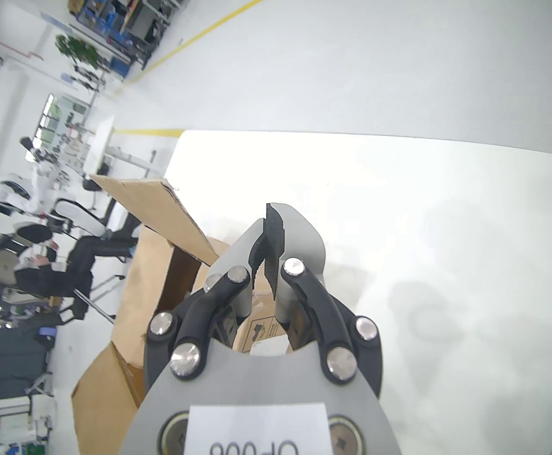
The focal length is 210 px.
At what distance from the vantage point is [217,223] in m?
0.503

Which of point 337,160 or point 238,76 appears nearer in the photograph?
point 337,160

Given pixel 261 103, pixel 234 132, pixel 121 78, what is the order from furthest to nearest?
pixel 121 78, pixel 261 103, pixel 234 132

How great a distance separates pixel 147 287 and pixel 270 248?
308 mm

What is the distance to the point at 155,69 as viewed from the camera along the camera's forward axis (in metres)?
3.365

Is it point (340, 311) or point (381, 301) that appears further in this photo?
point (381, 301)

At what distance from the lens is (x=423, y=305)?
22.3cm

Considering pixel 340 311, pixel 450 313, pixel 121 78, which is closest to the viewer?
pixel 340 311

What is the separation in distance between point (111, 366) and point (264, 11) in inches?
102.58

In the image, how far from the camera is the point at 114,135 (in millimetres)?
3909

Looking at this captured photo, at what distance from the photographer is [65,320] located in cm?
169.7

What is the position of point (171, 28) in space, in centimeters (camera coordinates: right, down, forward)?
(-174.0, -338.2, 347.0)

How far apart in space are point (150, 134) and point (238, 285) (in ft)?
10.726

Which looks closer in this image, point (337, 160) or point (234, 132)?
point (337, 160)

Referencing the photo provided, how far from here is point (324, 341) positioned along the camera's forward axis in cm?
6.1

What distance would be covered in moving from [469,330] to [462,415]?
86mm

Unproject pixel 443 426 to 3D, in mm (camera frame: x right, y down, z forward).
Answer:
(181, 215, 183)

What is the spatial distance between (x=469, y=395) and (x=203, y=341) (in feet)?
0.936

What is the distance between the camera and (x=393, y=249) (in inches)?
10.06

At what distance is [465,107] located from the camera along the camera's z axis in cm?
73.3

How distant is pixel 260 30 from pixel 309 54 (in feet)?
2.641

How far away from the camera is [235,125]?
164.6 cm

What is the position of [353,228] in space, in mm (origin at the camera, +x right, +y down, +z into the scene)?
(120, 14, 294)
